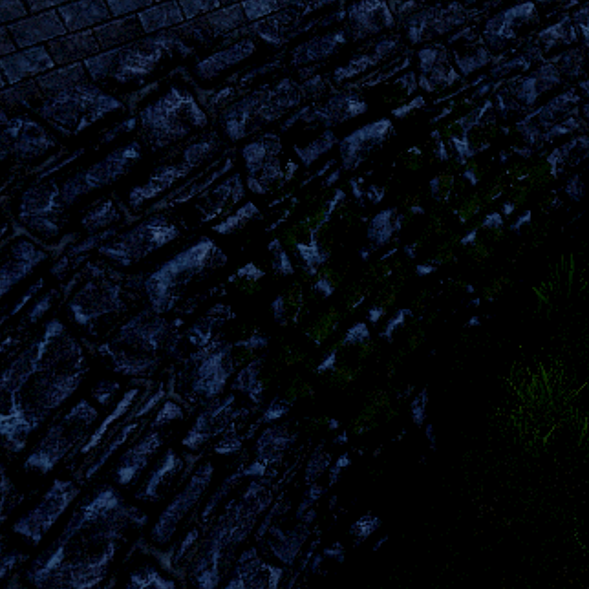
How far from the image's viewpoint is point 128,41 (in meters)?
4.43

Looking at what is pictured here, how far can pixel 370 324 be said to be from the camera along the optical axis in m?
5.37

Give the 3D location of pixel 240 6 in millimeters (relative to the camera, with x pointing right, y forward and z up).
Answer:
(-460, 4926, 2464)

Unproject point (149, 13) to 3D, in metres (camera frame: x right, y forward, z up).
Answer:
(-1.13, 4.49, 2.19)

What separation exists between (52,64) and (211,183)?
1.42 meters

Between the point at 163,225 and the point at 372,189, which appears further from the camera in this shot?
the point at 372,189

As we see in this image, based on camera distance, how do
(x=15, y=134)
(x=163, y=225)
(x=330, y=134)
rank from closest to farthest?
(x=15, y=134) < (x=163, y=225) < (x=330, y=134)

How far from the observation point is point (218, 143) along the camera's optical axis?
4742mm

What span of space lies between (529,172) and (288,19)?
3213 millimetres

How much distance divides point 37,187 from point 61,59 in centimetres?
96

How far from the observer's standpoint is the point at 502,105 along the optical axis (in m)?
6.38

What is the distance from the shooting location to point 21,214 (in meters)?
4.02

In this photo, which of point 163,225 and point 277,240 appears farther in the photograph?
point 277,240

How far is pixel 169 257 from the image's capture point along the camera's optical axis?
451 centimetres

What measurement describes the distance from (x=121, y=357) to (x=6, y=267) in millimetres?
1002

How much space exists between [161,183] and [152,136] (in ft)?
1.19

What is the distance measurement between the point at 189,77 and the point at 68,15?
0.97 m

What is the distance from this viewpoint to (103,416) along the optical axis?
4224 millimetres

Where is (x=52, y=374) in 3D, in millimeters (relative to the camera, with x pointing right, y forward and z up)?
(-1676, 4040, -542)

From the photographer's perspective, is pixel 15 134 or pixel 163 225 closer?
pixel 15 134

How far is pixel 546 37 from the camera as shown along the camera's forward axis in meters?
6.83

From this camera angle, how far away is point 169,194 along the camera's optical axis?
14.9ft

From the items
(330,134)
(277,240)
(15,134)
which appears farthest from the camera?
(330,134)
